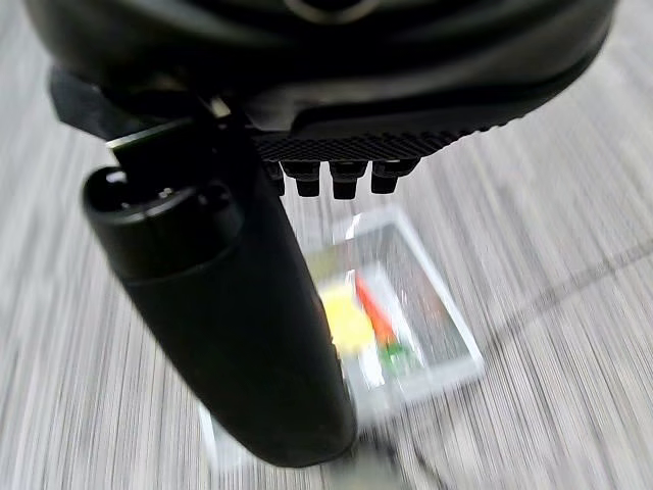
How far is the spot at pixel <515, 249> from me, looking through this camera?
A: 0.64m
B: 0.30m
A
What's the depth of the spot at pixel <269, 180> in this frame?
A: 0.12m
B: 0.06m
C: 0.24m
D: 0.03m
B
In the actual world, the spot at pixel <48, 415> is how far from the spot at pixel <515, 249>?
A: 0.69m
B: 0.47m
C: 1.02m
C
Find the distance between the spot at pixel <646, 278> and the camera.
A: 0.39m
B: 0.89m
C: 1.36m
D: 0.59m
D
Quick one: the spot at pixel <400, 139> or the spot at pixel <48, 415>, which is farther out from the camera?
A: the spot at pixel <400, 139>
B: the spot at pixel <48, 415>
B
Camera-to-spot at pixel <642, 291> range?
A: 0.88m
B: 0.58m
C: 1.34m
D: 0.38m
B
Estimate depth: the spot at pixel <30, 432>.
A: 0.23m
B: 0.60m
C: 0.37m
D: 0.14m
B
